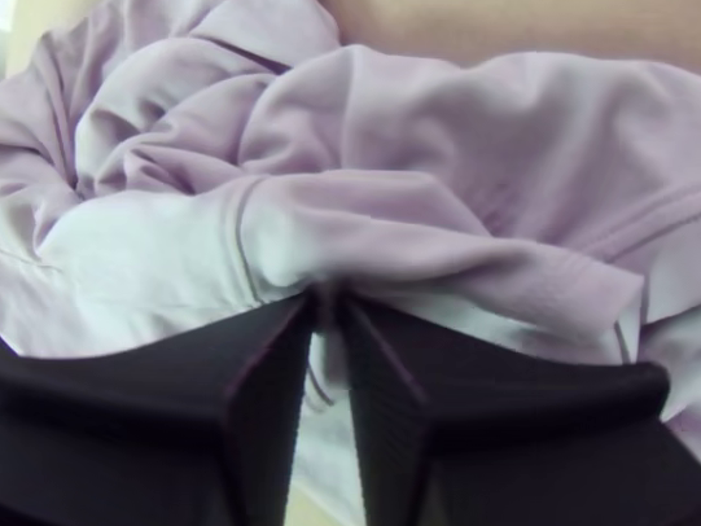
How much distance separates the camera from pixel (222,192), in cm?
Answer:
11.1 cm.
If you stretched a string from pixel (408,22) straight to pixel (517,308), how long would it be, in cm?
Answer:
10.6 cm.
Can you see whether pixel (408,22) or pixel (678,182) is farther from the camera?
Answer:
Pixel (408,22).
what depth is pixel (517,308) at
Give it in cm.
Answer:
9.2 cm.
quick check: pixel (132,61) or pixel (323,206) closer to cam?
Answer:
Pixel (323,206).
How far does the camera sit from pixel (264,58), in cm?
Answer:
14.1 cm.
I want to know how far pixel (222,192) is from pixel (132,61). Give it in cm.
Answer:
9.4 cm.
